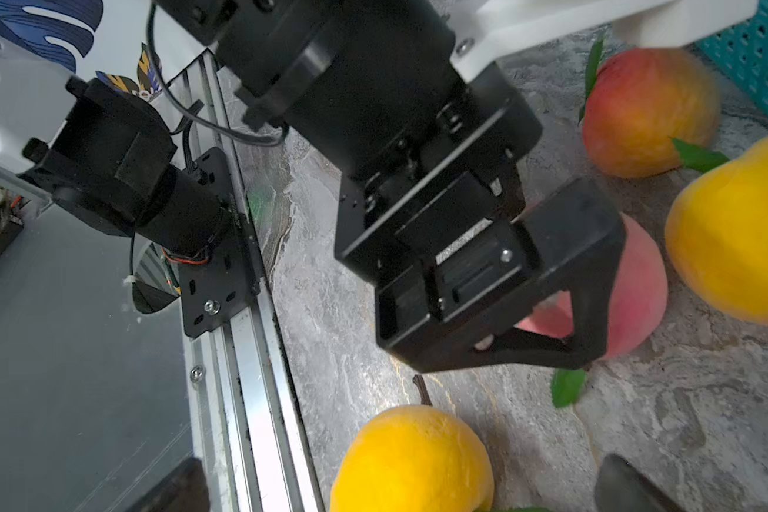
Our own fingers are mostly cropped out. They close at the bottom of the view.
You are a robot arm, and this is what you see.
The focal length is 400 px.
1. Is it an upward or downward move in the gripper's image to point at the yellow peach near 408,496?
Down.
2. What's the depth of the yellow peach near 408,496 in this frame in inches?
Approximately 6.4 inches.
